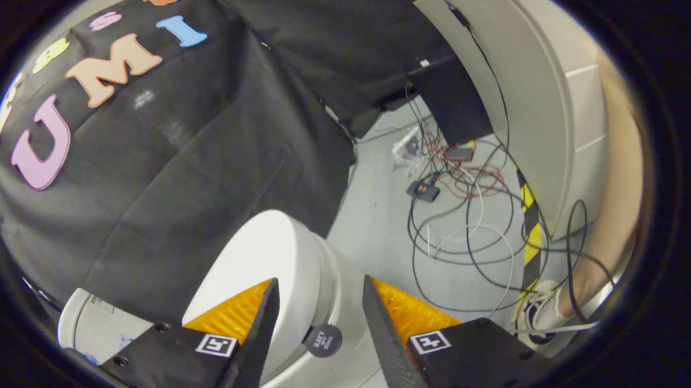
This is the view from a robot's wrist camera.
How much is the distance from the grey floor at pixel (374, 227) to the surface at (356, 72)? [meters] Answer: Somewhere around 0.948 m.
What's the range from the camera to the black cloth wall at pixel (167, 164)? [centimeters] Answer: About 55.5 cm.
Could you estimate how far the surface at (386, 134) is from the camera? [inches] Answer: 44.3 in.
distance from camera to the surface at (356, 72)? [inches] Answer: It's 42.4 in away.
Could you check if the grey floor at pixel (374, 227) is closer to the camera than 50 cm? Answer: No
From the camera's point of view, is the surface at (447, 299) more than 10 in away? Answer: Yes
